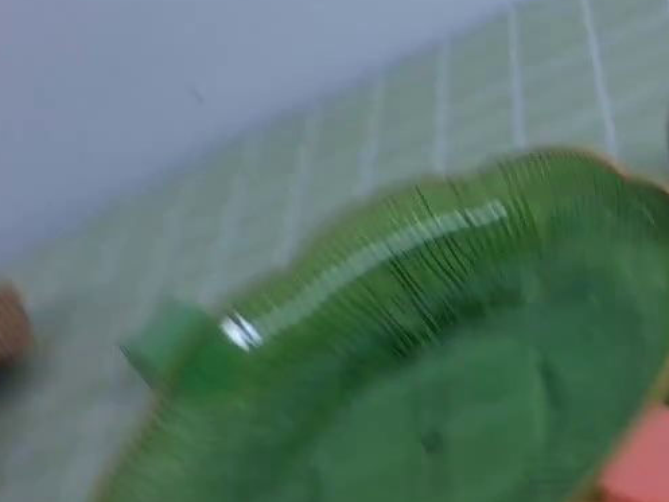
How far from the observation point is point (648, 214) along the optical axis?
44.9 cm

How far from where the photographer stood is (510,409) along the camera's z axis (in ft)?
1.487

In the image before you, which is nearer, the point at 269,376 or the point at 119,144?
the point at 269,376

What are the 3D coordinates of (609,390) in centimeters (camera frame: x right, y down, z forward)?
(9.7, 5.0, 42.8)

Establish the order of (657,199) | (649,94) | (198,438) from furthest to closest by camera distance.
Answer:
(649,94) → (198,438) → (657,199)

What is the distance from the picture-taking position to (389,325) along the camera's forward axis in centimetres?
53.5

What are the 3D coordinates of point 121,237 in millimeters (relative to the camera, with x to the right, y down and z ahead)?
(-140, -9, 824)

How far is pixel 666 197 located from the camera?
0.434m

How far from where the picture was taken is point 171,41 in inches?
32.32

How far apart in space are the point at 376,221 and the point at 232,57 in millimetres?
315

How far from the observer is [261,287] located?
550 mm

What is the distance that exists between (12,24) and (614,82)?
0.413 m

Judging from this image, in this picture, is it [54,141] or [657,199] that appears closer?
[657,199]

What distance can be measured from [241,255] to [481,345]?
23.7cm

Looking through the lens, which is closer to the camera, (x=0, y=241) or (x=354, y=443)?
(x=354, y=443)

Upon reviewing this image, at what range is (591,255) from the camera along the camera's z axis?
1.585 feet

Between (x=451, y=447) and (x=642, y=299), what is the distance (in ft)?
0.297

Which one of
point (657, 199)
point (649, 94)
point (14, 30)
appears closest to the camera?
point (657, 199)

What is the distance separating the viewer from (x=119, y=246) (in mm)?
810

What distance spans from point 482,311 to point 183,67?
39.2cm

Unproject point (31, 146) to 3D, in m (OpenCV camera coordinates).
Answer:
(-0.211, -0.074, 0.881)

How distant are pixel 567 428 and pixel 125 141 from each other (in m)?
0.519

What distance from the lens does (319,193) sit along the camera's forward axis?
0.708m
